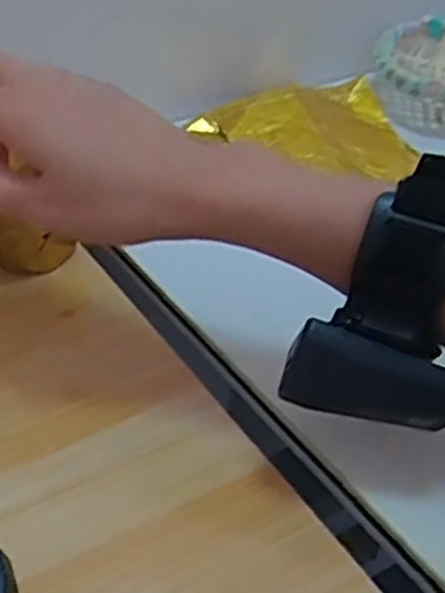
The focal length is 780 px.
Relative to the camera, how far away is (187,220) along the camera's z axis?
318 mm

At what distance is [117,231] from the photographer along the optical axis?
1.048 ft

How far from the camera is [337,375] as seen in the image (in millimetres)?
310

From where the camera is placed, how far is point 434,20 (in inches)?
25.49

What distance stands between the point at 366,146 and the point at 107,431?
289 millimetres

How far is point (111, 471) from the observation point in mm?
332

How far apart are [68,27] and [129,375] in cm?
45.1

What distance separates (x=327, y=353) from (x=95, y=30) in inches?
19.70

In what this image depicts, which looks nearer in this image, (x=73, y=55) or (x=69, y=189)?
(x=69, y=189)

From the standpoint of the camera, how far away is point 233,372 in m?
0.384

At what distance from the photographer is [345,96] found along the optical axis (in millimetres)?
579

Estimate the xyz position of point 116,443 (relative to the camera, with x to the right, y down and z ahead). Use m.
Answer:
(-0.047, 0.066, 0.344)

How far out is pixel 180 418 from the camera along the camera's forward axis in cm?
35.8

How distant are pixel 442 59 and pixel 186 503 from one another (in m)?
0.474

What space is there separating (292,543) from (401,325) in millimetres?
98

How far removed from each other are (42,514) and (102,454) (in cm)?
3.9

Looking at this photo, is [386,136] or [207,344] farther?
[386,136]

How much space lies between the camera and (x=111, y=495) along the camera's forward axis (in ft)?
1.056

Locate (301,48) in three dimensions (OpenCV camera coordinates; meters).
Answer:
(0.065, -0.205, 0.683)

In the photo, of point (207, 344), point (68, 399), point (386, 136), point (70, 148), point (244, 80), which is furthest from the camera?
point (244, 80)

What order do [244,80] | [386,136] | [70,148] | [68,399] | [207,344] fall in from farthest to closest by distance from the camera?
[244,80] → [386,136] → [207,344] → [68,399] → [70,148]

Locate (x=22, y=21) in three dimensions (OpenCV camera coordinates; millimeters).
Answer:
(-185, -250, 742)

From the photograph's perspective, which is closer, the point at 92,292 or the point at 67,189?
the point at 67,189
